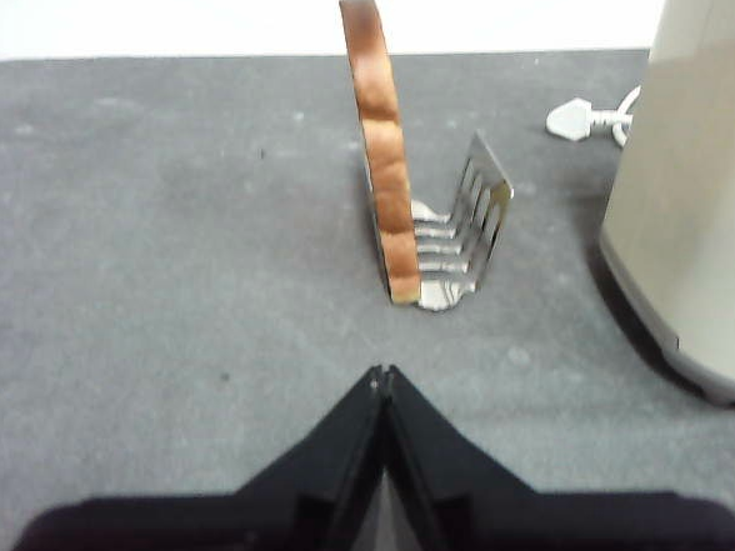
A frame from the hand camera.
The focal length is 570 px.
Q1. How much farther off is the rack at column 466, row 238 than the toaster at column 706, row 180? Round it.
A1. by 14 cm

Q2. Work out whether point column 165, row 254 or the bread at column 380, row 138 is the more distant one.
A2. That's point column 165, row 254.

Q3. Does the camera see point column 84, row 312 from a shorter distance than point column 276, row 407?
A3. no

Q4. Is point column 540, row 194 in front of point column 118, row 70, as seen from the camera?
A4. yes

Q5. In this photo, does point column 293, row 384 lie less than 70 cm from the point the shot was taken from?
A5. yes

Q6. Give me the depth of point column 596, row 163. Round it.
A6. 46 cm, roughly.

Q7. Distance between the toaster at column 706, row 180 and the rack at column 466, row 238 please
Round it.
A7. Roughly 16 cm in a straight line.

